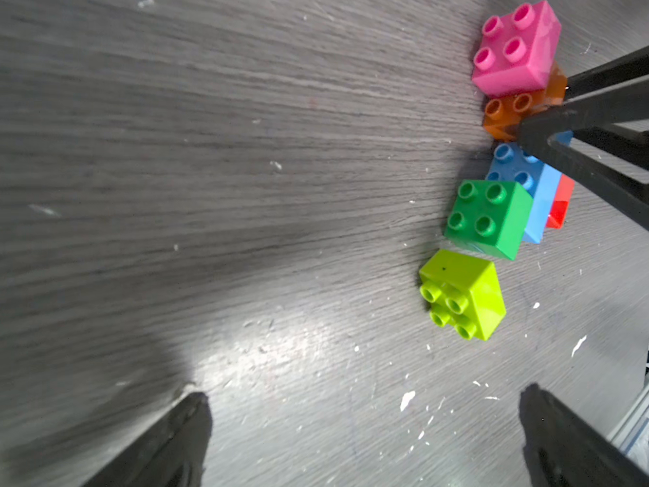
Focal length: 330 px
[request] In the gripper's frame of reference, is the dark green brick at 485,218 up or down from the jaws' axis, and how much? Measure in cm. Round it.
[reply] 2 centimetres up.
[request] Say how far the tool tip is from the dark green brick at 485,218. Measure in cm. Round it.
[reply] About 10 centimetres.
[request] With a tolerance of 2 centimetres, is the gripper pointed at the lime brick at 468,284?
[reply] No.
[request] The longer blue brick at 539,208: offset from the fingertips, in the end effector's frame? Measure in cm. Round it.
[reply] 9 centimetres right / 2 centimetres up / 9 centimetres forward.
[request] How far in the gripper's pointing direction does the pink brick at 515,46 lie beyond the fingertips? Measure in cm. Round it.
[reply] About 11 centimetres.
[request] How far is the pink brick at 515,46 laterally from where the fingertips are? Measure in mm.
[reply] 71 millimetres right.
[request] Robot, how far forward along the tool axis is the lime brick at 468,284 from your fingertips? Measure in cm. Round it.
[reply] About 5 centimetres.
